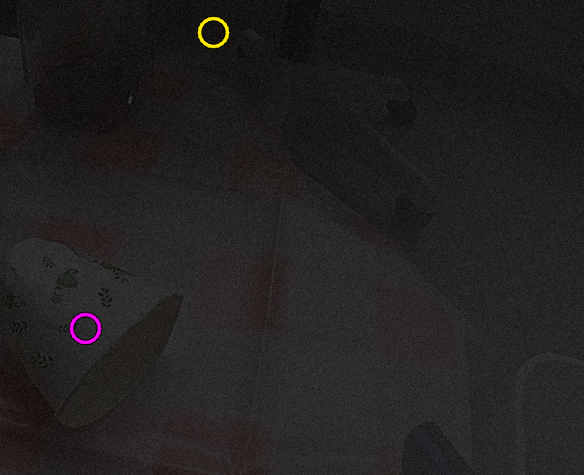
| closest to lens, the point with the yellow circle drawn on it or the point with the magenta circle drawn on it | the point with the magenta circle drawn on it |
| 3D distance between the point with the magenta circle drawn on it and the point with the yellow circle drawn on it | 112.4 centimetres |
